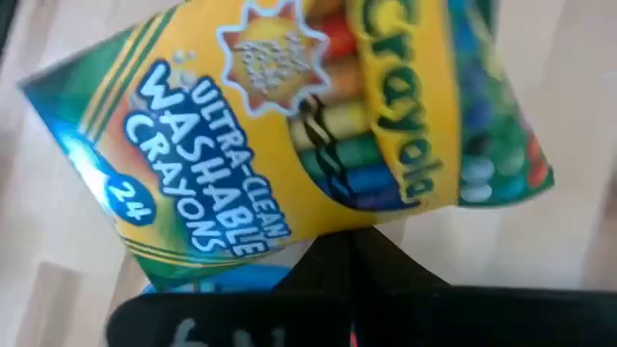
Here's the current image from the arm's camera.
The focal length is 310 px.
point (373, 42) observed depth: 6.5 cm
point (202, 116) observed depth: 7.1 cm
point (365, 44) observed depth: 6.5 cm
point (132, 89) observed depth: 6.9 cm
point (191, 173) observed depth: 7.7 cm
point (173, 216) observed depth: 8.2 cm
